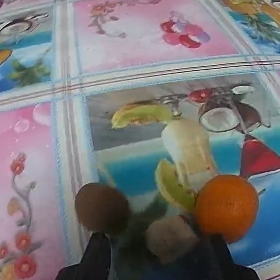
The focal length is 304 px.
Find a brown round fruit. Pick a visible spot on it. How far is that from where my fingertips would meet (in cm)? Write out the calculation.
Where the fingertips would meet: pixel (157, 242), depth ≈ 13.1 cm
Brown round fruit: pixel (102, 209), depth ≈ 13.6 cm
Ahead = object depth − fingertip depth = 13.6 − 13.1 = 0.5 cm
Right of the fingertips ≈ -2.5 cm
Down from the fingertips ≈ -1.4 cm
Total distance = √(ahead² + right² + down²) = √(0.5² + (-2.5)² + (-1.4)²) = 2.9 cm
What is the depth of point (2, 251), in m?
0.133
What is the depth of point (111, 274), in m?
0.131
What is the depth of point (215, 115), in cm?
18.7
